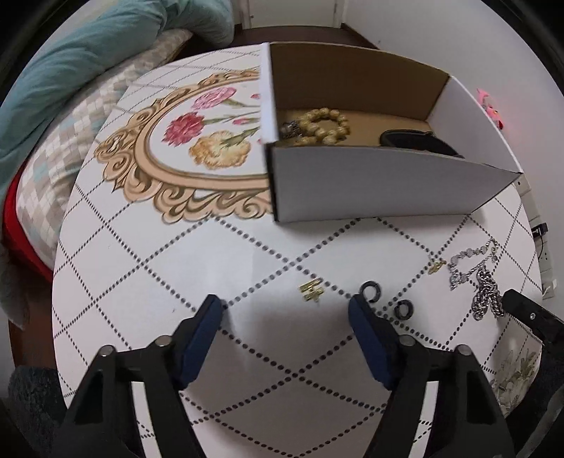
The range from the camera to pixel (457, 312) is 5 inches.
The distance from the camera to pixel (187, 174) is 6 inches.
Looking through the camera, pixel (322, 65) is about 5 inches away.
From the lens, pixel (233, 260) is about 5 inches away.
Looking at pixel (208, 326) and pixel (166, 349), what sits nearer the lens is pixel (166, 349).
